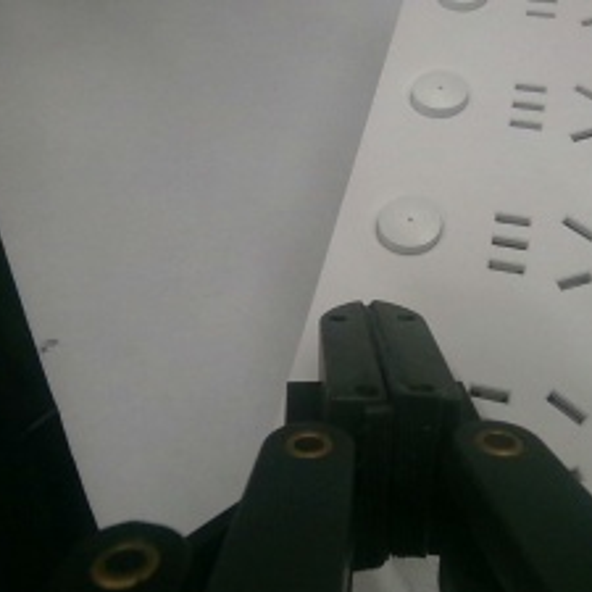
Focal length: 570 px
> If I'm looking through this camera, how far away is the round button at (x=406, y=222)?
12.8 cm
